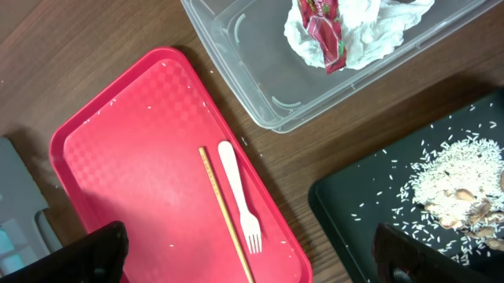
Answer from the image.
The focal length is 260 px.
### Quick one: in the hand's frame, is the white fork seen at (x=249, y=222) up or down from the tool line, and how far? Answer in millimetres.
181 millimeters down

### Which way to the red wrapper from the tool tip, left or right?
Right

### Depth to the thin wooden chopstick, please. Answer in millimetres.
~373 millimeters

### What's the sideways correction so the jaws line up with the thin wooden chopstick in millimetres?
71 millimeters left

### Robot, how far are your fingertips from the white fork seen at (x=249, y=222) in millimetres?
~274 millimeters

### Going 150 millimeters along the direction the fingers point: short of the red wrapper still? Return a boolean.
True

